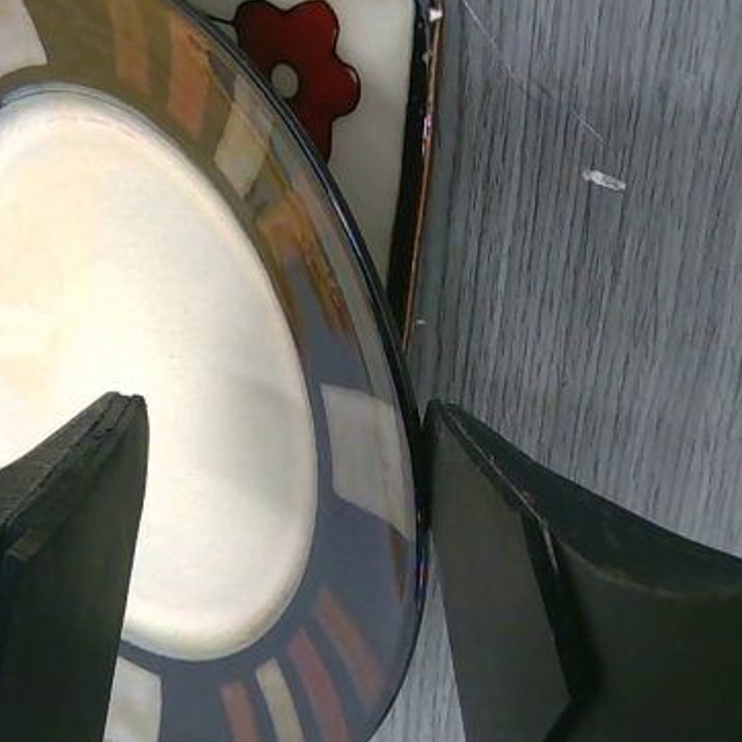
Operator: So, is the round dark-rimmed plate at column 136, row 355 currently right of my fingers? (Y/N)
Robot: N
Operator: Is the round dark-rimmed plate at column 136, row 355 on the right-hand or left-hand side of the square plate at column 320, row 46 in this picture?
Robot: left
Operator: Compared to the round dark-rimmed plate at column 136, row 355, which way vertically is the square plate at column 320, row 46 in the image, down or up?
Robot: up
